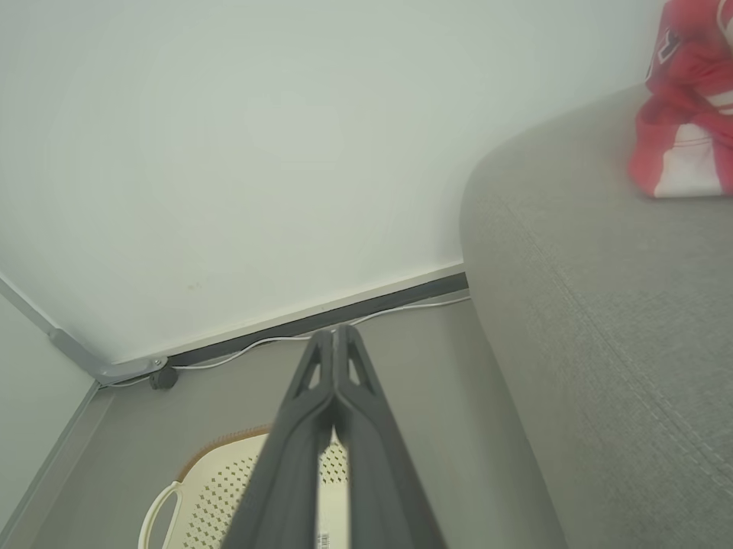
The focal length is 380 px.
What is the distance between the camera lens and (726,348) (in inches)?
7.79

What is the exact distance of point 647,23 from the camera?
1.909 feet

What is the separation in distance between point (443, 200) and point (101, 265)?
72.6 centimetres

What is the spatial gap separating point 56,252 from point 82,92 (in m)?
0.356

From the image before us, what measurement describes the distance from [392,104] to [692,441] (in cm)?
57.6

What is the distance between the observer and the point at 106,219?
2.316ft

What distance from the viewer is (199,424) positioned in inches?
29.87

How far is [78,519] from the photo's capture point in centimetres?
65.4

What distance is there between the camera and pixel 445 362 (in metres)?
0.695

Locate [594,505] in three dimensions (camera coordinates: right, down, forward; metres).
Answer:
(0.148, 0.150, 0.244)

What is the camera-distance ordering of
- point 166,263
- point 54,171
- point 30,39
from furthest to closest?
point 166,263, point 54,171, point 30,39

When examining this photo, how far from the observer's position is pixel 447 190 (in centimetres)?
71.9

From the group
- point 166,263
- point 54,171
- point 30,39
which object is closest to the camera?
point 30,39

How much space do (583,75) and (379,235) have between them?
1.336 feet

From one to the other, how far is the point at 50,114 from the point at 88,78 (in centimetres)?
10.4

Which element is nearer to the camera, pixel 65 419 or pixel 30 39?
pixel 30 39

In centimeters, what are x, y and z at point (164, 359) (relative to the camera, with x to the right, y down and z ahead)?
(-51.4, 21.5, 89.9)

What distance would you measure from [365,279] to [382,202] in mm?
181

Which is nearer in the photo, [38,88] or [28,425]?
[38,88]

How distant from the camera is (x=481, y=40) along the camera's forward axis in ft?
1.913

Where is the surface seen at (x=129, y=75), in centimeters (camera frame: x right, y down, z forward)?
(-37.2, -31.3, 57.4)

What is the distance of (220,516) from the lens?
0.503 m
